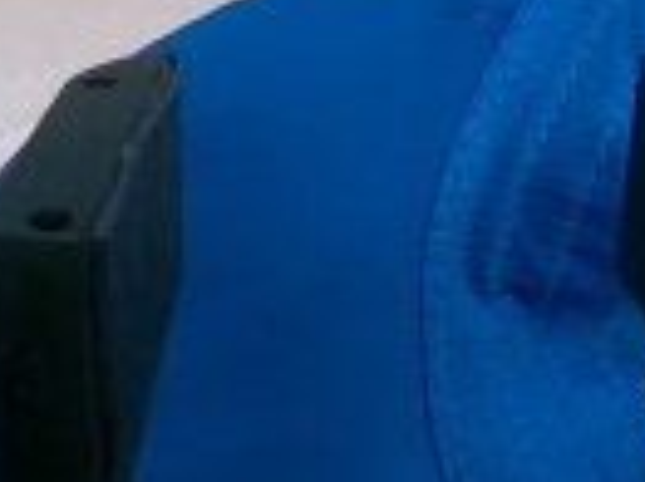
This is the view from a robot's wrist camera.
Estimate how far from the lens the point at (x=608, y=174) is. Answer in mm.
~141 mm
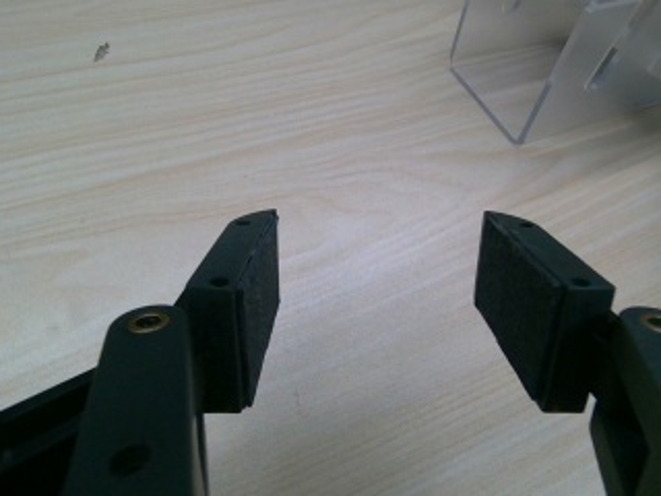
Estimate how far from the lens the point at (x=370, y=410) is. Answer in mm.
~146 mm
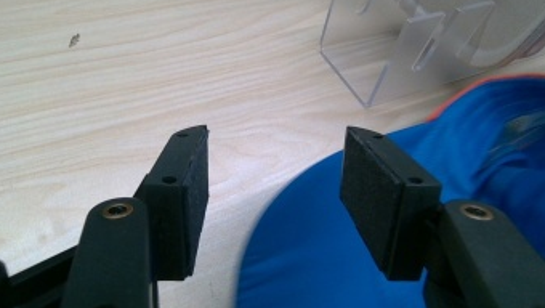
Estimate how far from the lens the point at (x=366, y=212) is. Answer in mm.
~92 mm
